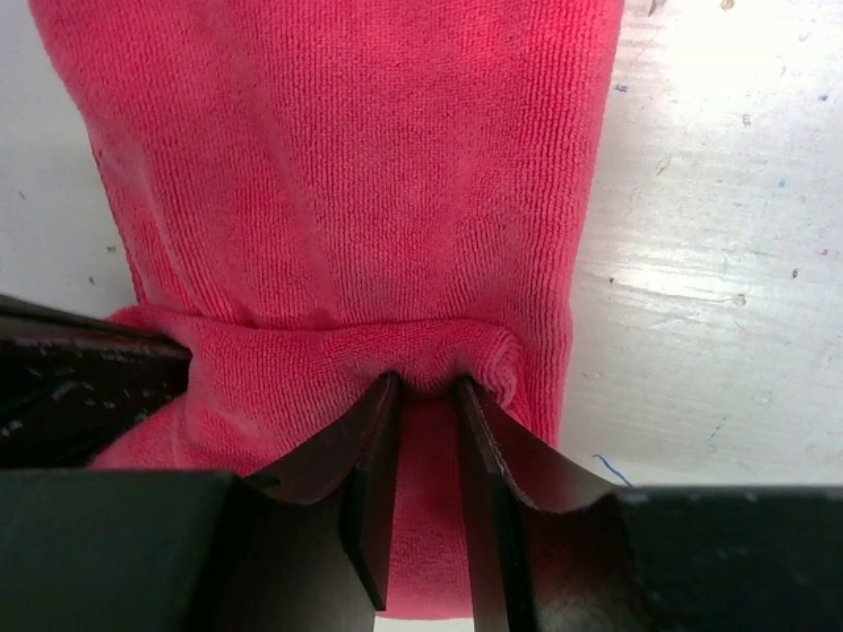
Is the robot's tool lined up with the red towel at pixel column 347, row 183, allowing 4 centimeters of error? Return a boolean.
false
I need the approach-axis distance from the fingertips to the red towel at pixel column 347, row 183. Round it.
1 inch
